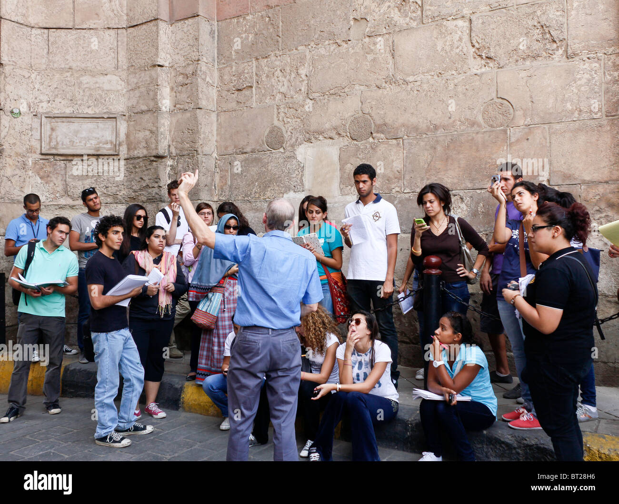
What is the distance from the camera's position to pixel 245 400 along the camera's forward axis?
3.28m

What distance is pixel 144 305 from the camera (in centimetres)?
481

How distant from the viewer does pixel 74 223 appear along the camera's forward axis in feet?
20.7

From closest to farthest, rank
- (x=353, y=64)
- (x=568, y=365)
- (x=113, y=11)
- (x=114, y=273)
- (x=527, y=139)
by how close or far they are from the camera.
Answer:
(x=568, y=365) < (x=114, y=273) < (x=527, y=139) < (x=353, y=64) < (x=113, y=11)

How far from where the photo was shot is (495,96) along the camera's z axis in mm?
5355

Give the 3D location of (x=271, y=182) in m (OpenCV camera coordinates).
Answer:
(-0.47, -0.88, 6.77)

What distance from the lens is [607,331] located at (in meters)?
4.81

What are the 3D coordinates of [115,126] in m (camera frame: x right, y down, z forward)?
(-2.62, -1.69, 7.29)

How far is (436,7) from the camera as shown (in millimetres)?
5691

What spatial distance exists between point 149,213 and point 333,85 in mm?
2925

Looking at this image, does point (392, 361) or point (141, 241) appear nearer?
point (392, 361)

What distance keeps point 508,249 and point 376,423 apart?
1.73 m

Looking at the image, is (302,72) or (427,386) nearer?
(427,386)

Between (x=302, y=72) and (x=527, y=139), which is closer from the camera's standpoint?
(x=527, y=139)

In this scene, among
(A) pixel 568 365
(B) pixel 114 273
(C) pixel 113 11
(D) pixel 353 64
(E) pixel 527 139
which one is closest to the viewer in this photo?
(A) pixel 568 365

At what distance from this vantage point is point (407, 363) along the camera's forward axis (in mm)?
5781

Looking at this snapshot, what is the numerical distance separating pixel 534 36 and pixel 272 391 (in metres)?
4.19

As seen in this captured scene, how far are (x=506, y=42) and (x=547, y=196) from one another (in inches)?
83.3

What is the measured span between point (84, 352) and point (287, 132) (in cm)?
349

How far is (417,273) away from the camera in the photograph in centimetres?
497

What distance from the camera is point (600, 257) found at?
16.1 feet

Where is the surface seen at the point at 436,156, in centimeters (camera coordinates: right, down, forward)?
(134, -101, 570)

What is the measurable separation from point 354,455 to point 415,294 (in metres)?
1.60
